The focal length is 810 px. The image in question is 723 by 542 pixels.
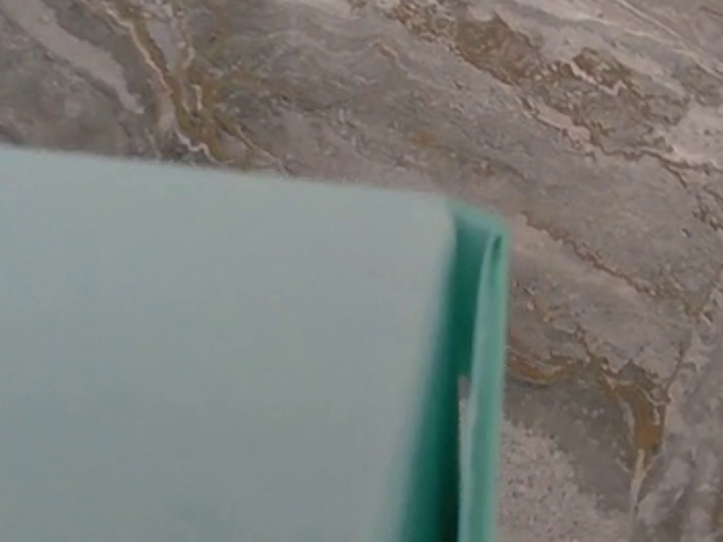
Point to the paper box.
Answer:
(110,481)

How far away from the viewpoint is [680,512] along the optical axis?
0.827 ft

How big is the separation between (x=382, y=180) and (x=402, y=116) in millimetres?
28

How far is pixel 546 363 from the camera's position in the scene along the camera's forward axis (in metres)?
0.266

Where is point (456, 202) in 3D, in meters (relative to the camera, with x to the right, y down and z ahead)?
(0.034, -0.024, 0.285)

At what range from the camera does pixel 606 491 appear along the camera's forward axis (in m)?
0.252

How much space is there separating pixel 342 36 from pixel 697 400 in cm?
18.5

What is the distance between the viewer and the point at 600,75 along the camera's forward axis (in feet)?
1.031

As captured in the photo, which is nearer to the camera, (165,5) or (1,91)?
(1,91)

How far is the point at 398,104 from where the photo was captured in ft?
0.974

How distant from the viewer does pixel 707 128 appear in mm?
312

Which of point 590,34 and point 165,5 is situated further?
point 590,34

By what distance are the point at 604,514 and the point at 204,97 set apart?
19.4 cm

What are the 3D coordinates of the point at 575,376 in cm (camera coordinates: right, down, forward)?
(7.3, 3.6, 26.6)

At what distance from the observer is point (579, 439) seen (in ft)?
0.845

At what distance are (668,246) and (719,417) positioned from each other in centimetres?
6.5

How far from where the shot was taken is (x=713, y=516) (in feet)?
0.829

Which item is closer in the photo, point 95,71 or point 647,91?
point 95,71
